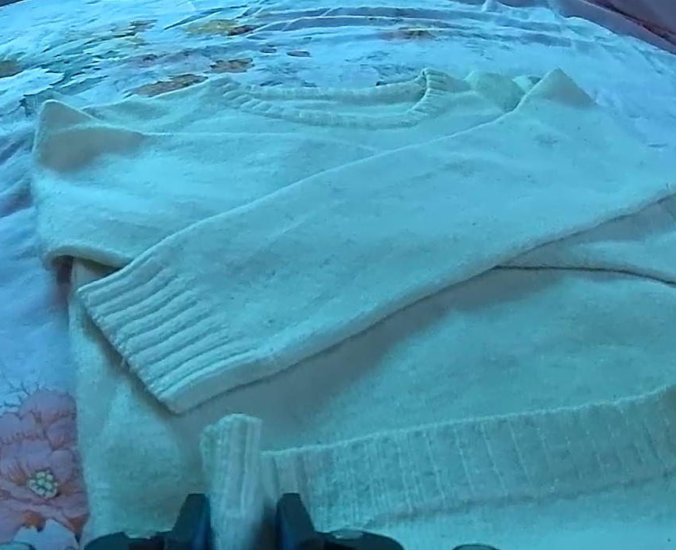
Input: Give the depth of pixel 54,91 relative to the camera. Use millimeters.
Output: Approximately 442 mm.
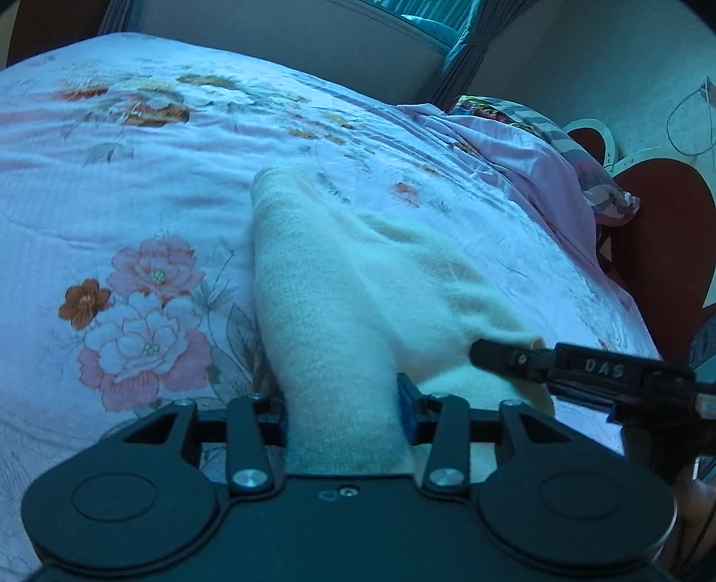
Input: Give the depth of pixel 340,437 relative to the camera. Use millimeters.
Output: Approximately 107 mm.
